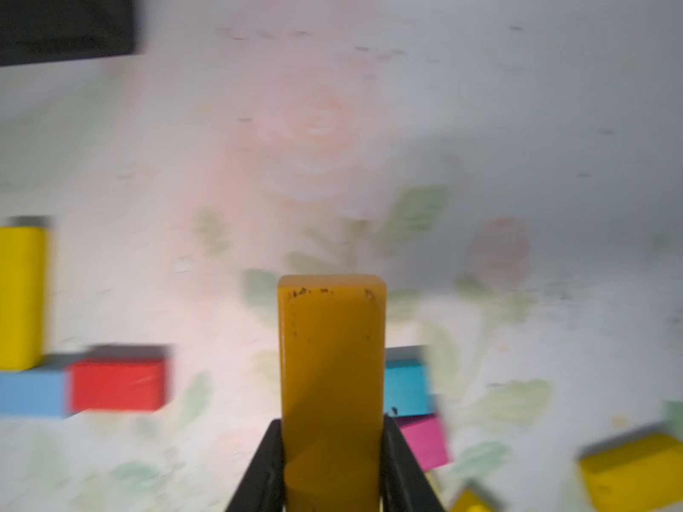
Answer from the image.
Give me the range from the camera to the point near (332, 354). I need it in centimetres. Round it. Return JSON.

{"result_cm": 8}

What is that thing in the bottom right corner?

It's a yellow block lying at an angle.

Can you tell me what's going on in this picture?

A gripper with dark fingers holds an orange-yellow block above a pale floral-patterned surface where several colorful blocks are scattered.

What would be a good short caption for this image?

Gripper holding a block over a floral surface

